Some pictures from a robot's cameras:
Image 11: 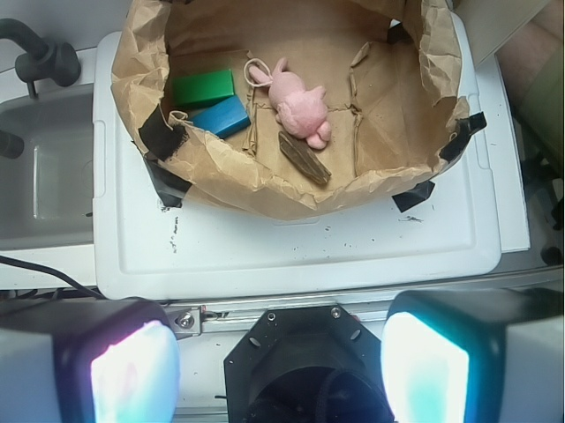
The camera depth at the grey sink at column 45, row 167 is 353 mm.
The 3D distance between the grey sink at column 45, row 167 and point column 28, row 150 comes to 34 mm.
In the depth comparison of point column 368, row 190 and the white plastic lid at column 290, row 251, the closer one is point column 368, row 190.
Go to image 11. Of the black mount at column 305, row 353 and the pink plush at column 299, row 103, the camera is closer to the black mount.
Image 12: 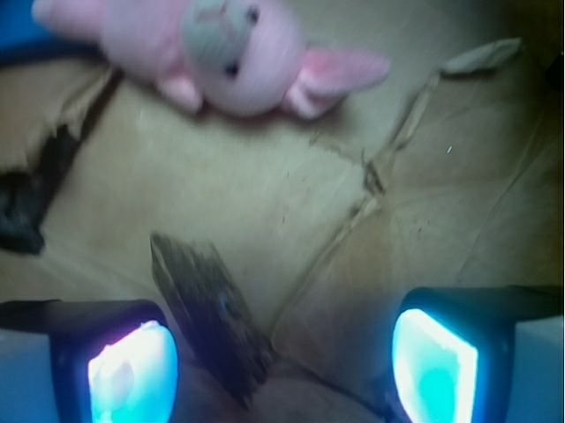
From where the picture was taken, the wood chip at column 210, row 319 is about 113 mm away.
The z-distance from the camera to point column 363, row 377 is 113 mm.
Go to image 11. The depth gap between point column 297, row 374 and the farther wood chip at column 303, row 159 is 81 mm.
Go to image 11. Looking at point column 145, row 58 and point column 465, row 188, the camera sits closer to point column 145, row 58.
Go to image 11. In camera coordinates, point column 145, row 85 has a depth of 193 mm.
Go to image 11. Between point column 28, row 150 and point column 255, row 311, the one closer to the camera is point column 255, row 311.
